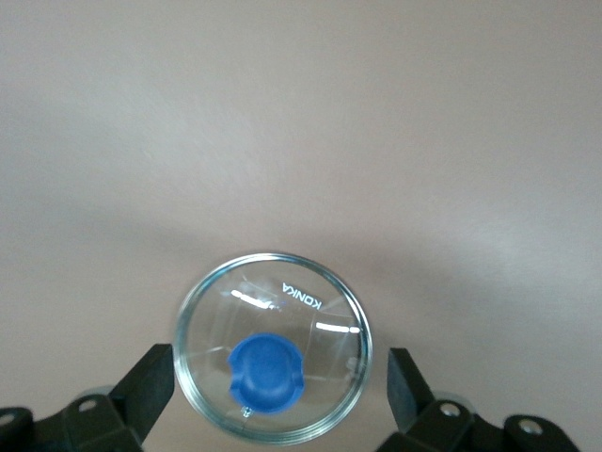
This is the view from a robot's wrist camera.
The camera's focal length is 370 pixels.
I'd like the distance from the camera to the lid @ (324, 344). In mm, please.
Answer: I'd say 324 mm.
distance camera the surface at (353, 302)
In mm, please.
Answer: Estimated at 321 mm.
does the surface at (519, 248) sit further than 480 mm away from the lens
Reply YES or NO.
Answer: NO
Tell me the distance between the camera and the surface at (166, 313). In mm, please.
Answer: It's 325 mm away.
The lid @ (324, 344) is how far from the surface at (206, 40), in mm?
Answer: approx 281 mm
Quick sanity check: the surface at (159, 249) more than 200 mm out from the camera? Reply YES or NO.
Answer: YES
